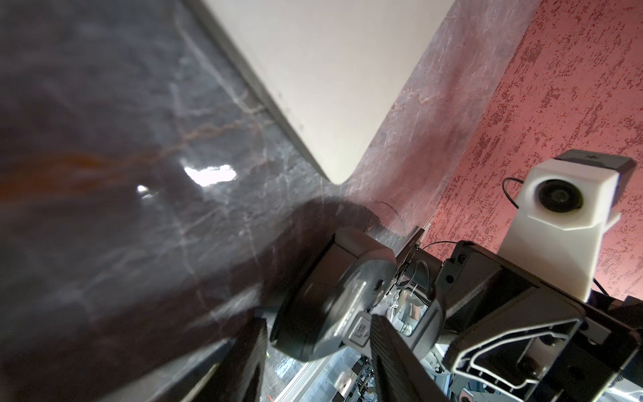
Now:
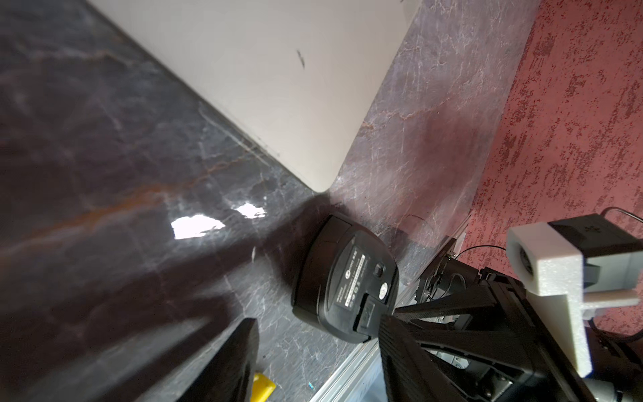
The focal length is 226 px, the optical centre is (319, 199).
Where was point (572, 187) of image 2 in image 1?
hidden
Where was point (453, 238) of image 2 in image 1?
[422, 229]
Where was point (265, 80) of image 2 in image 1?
out of view
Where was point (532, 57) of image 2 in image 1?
[519, 61]
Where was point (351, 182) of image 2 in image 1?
[361, 170]
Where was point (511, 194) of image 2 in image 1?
[477, 192]
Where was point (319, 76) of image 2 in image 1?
[371, 14]
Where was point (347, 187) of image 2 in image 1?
[356, 176]
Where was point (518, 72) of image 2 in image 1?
[504, 75]
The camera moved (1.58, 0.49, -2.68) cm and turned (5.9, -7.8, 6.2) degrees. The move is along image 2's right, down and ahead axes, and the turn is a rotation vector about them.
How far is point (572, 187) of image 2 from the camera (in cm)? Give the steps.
Match in image 1: hidden, so can't triangulate
Depth ≈ 53.0 cm
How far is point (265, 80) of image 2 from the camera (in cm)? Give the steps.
Match in image 1: out of view, so can't triangulate
Depth ≈ 6.8 cm
